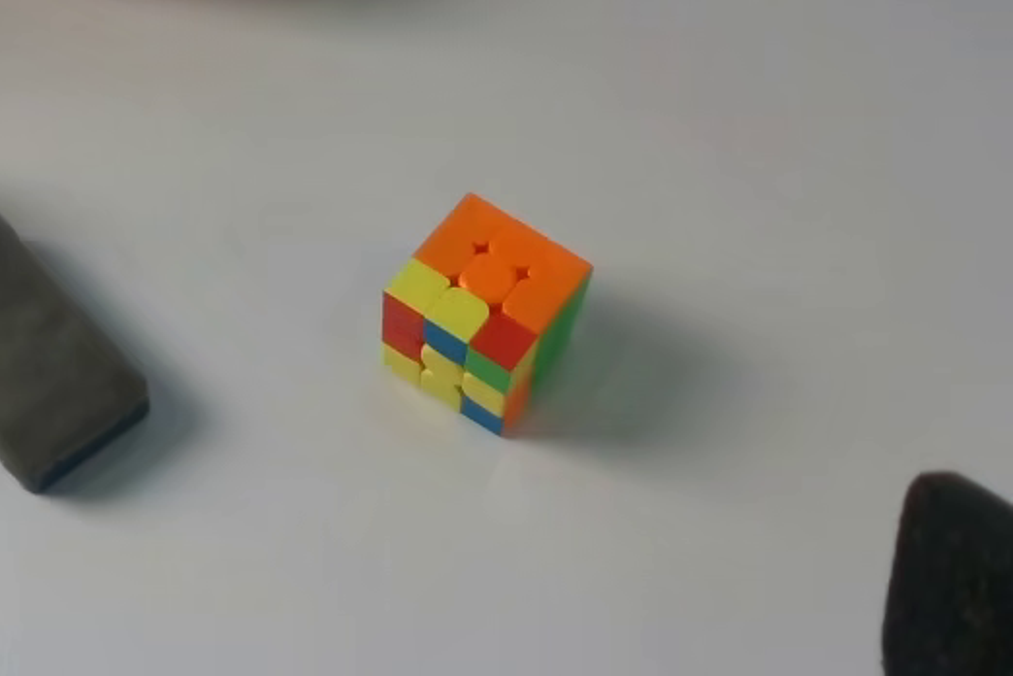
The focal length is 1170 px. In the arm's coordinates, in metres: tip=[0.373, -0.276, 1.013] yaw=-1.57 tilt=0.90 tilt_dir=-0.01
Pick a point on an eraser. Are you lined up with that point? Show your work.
Eraser: pixel (14, 348)
Where the gripper would land if it went straight down: below the picture
Gap right in the picture ≈ -0.136 m
Gap up in the picture ≈ 0.136 m
Picture right, in the arm's axes = (cos(yaw), sin(yaw)) = (cos(-1.57), sin(-1.57)) = (0.001, -1.000)
Picture up, in the arm's axes = (-sin(yaw), cos(yaw)) = (1.000, 0.001)
Move = gap right · picture right + gap up · picture up = -0.136 · (0.001, -1.000) + 0.136 · (1.000, 0.001) = (0.136, 0.136) m
New position = tip + move = (0.373, -0.276) + (0.136, 0.136) = (0.509, -0.140) m
Length of the move = √(0.136² + 0.136²) = 0.192 m
Lined up (within 0.02 m)? 0.192 ≥ 0.02, so no
